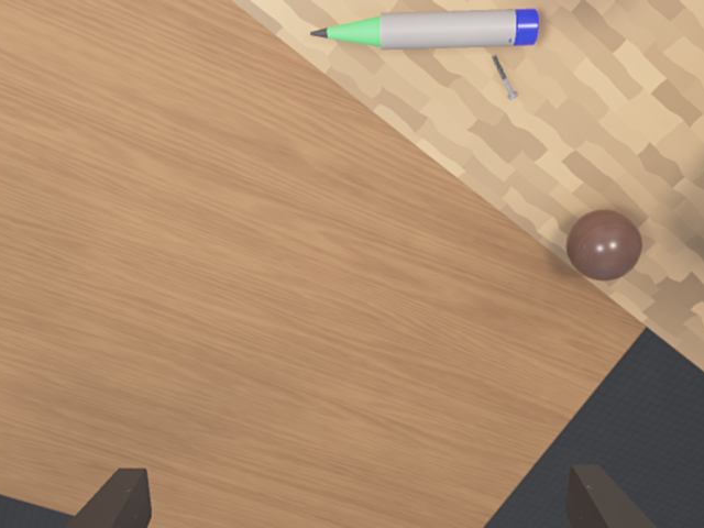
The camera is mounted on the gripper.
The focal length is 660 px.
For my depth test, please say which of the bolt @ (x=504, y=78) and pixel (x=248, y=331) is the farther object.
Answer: pixel (x=248, y=331)
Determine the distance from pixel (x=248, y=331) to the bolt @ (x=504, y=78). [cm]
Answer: 24.0
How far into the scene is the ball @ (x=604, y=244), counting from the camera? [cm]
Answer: 37.1
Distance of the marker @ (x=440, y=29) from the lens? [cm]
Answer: 33.6
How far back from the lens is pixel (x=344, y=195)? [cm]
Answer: 40.8
